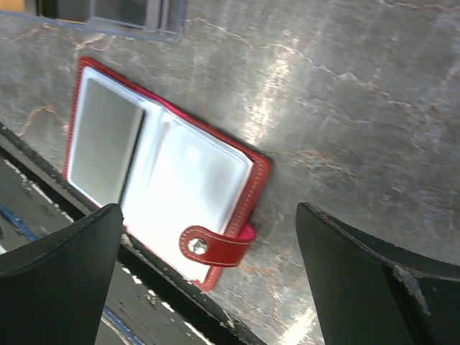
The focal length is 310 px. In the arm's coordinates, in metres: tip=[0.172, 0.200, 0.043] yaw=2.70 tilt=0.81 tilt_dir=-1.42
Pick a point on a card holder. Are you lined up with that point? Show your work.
Card holder: at (152, 162)
Where the gripper would land if lowered straight down: (236, 193)
Gap right in the image ≈ -0.059 m
Gap up in the image ≈ 0.012 m
Image right, in the arm's axes = (cos(yaw), sin(yaw)) = (cos(2.70), sin(2.70)) = (-0.904, 0.427)
Image up, in the arm's axes = (-sin(yaw), cos(yaw)) = (-0.427, -0.904)
Move = gap right × image right + gap up × image up = -0.059 × (-0.904, 0.427) + 0.012 × (-0.427, -0.904) = (0.048, -0.036) m
Goal = tip + move = (0.172, 0.200) + (0.048, -0.036) = (0.220, 0.164) m
Length of the move = √(0.048² + (-0.036)²) = 0.060 m
Lined up (within 0.02 m)? 0.060 ≥ 0.02, so no
